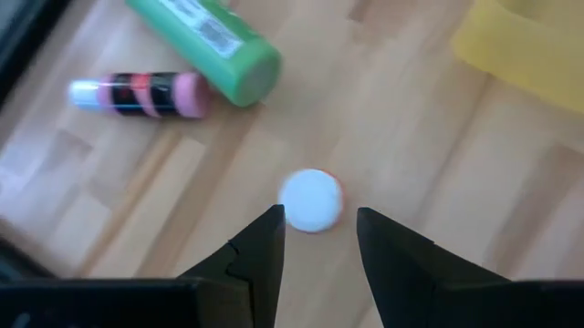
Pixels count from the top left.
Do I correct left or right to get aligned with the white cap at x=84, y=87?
left
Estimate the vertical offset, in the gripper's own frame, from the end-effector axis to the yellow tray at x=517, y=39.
Move the gripper 6.8 centimeters up.
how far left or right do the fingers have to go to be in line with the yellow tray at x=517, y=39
Maybe 13.3 centimeters to the right.
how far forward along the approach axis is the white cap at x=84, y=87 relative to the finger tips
12.8 centimeters from the fingertips.
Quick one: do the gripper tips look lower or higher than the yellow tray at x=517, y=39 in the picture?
The gripper tips are lower in the picture.
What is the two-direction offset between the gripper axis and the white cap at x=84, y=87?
Go 16.7 centimeters to the left and 3.6 centimeters up.
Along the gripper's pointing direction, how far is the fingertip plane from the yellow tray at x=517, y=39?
10.9 centimeters or so.
